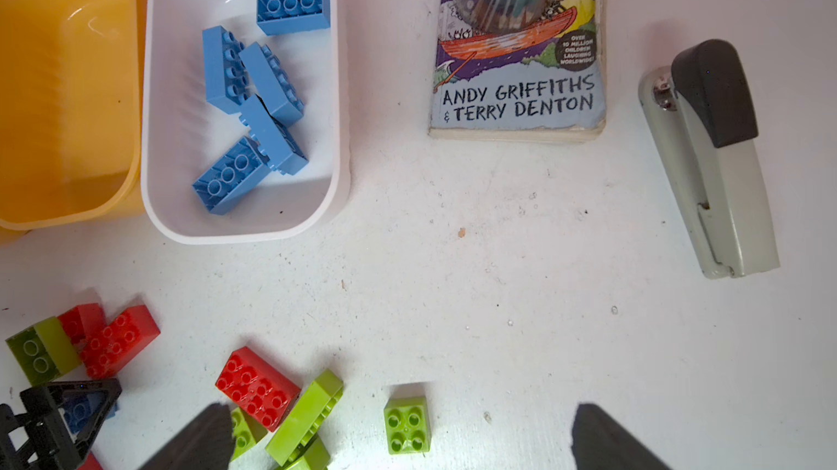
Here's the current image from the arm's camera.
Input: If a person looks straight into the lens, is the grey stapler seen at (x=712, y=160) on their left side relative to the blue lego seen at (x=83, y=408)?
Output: yes
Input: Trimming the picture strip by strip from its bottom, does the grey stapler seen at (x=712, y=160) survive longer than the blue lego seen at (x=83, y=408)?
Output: yes
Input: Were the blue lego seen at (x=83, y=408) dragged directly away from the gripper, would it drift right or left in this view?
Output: left
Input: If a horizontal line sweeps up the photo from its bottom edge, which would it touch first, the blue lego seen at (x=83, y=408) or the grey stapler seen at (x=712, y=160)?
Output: the blue lego
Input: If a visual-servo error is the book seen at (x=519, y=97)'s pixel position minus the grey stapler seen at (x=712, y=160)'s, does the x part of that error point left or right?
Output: left
